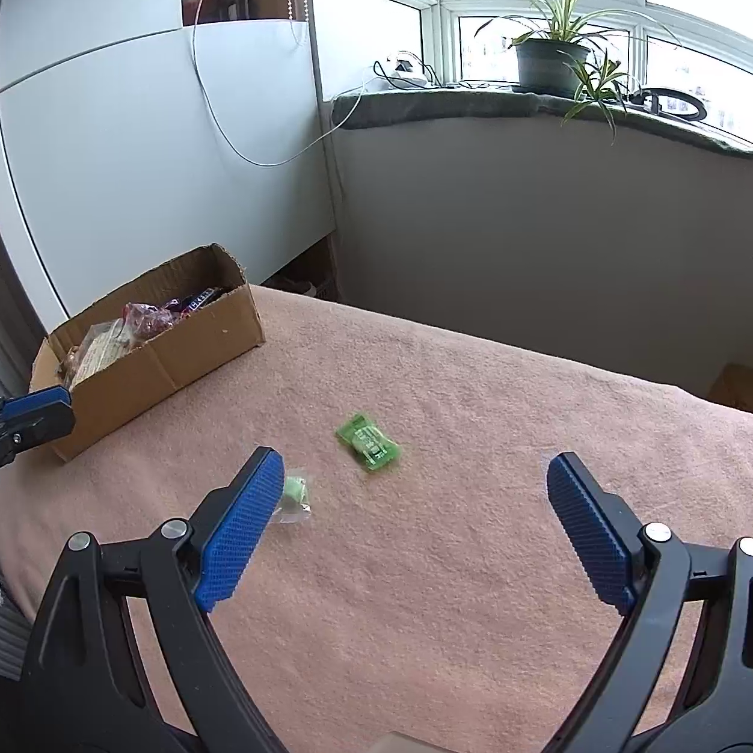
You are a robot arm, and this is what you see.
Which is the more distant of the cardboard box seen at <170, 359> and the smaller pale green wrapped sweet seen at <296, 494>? Farther: the cardboard box
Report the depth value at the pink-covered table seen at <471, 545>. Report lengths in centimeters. The pink-covered table seen at <471, 545> sits about 19.0 centimeters away.
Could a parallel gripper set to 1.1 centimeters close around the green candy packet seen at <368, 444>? no
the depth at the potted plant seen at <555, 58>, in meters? Around 0.466 meters.
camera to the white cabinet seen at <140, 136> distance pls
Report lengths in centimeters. I'd estimate 35.4 centimeters.
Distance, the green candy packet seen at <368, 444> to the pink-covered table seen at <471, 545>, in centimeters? It's about 9.5 centimeters.
